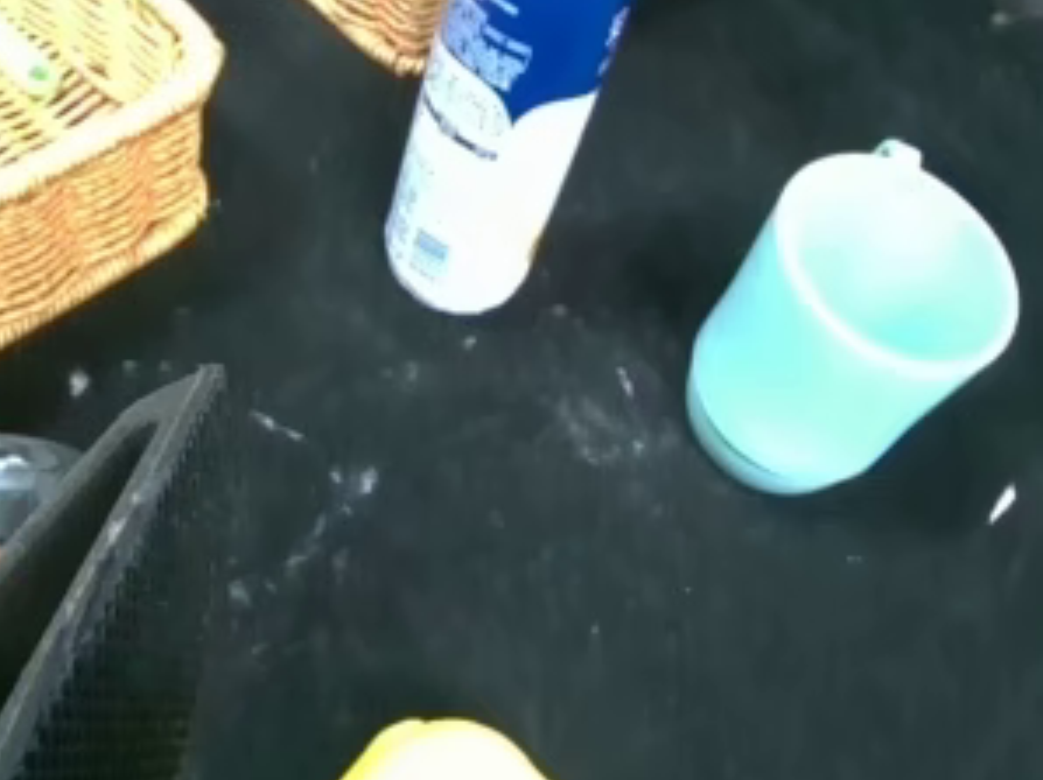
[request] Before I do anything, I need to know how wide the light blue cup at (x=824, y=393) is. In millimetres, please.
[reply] 69 millimetres wide.
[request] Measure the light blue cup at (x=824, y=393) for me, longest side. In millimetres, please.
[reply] close to 114 millimetres
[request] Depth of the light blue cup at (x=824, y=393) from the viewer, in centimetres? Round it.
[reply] The camera is 34 centimetres from the light blue cup at (x=824, y=393).
